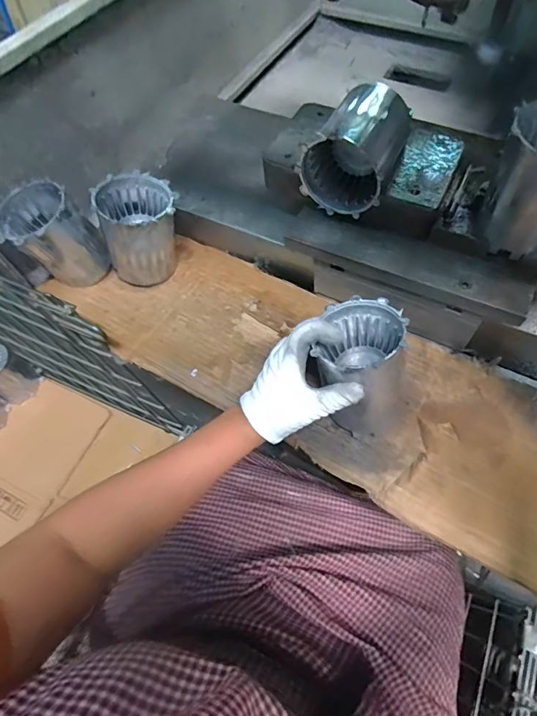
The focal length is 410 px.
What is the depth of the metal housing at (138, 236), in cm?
56.0
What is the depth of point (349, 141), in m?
0.427
